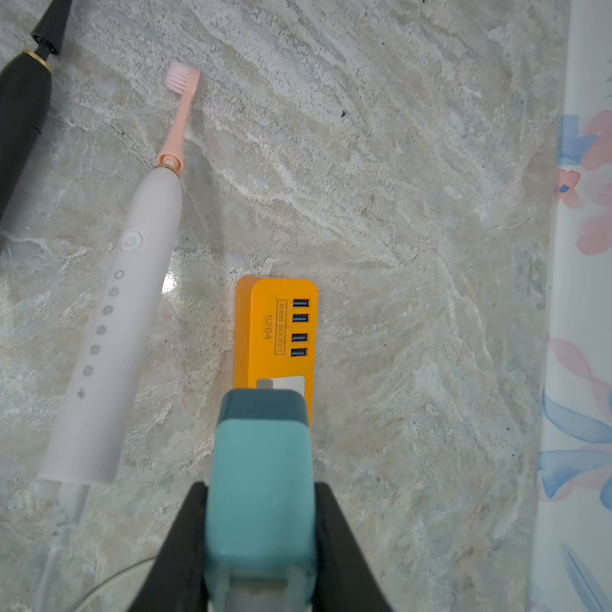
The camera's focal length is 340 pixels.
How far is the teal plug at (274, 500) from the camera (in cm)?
7.9
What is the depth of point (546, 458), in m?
0.42
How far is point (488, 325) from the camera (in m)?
0.35
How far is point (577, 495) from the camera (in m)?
0.40
